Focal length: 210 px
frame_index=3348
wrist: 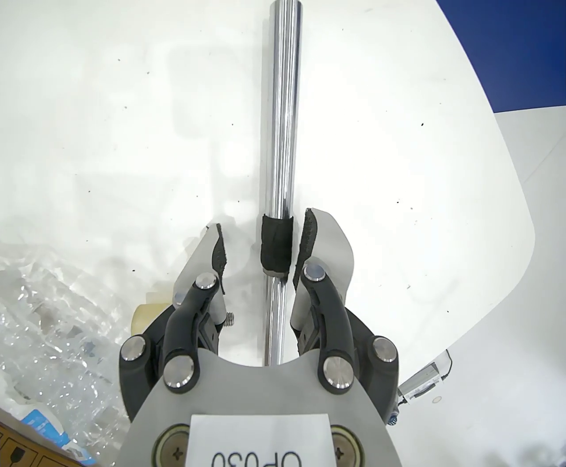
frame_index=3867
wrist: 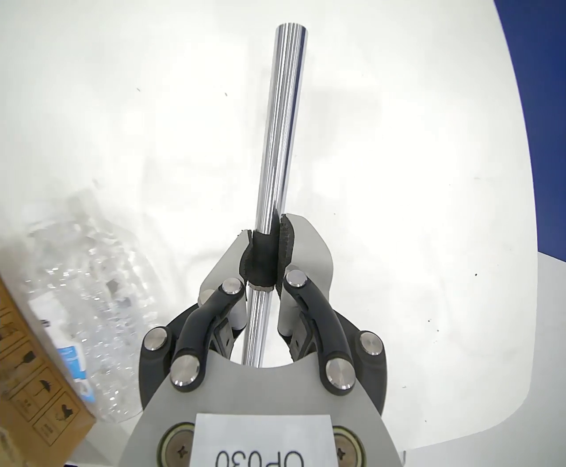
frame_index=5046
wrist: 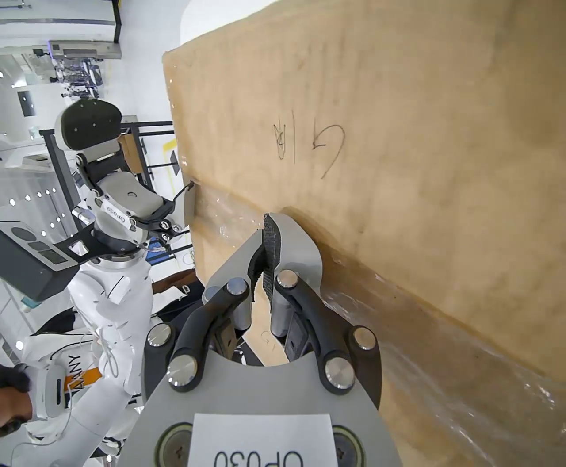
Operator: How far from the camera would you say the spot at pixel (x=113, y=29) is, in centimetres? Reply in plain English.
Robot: 276.7 cm from the camera.
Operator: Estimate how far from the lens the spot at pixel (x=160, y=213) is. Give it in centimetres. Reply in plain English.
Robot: Estimated at 21.8 cm.
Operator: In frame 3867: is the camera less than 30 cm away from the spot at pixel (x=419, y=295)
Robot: yes
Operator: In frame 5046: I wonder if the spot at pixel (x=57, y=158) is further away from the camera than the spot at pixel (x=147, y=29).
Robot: no
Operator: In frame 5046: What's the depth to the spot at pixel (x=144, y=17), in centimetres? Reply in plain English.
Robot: Depth: 211.0 cm.
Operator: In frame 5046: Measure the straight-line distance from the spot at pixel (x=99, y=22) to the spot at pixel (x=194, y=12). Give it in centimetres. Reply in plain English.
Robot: Around 387.6 cm, point to point.
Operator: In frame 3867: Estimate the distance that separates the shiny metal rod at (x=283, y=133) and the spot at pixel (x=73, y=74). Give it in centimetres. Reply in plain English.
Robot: That's roughly 17.3 cm.
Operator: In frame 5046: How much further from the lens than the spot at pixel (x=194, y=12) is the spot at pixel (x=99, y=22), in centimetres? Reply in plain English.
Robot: Approximately 221.8 cm.
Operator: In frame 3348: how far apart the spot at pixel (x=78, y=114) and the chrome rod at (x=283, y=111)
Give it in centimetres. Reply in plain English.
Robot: 10.7 cm or so.
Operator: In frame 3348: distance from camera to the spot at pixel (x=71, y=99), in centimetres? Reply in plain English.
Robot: Somewhere near 10.3 cm.
